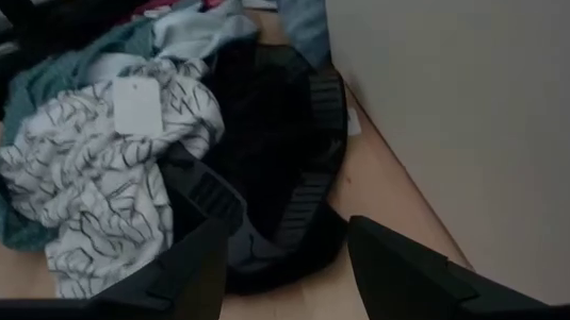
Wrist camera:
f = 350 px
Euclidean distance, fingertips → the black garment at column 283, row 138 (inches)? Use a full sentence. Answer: The straight-line distance between the gripper tips and the black garment at column 283, row 138 is 6.1 in.
